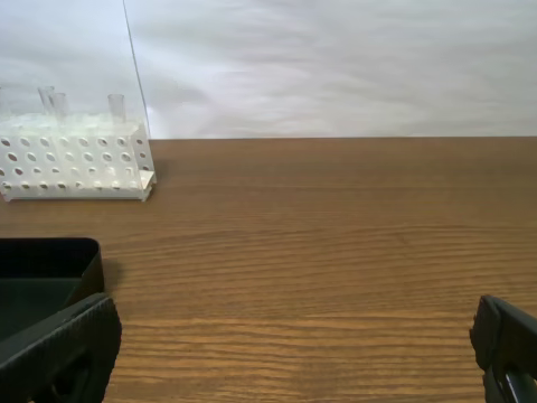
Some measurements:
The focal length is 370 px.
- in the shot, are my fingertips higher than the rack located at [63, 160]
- No.
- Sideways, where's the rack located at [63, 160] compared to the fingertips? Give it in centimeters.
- Probably 29.2 centimetres to the left.
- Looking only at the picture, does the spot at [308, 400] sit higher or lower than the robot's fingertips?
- The spot at [308, 400] is lower in the picture.
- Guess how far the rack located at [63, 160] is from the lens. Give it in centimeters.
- Somewhere near 42.3 centimetres.
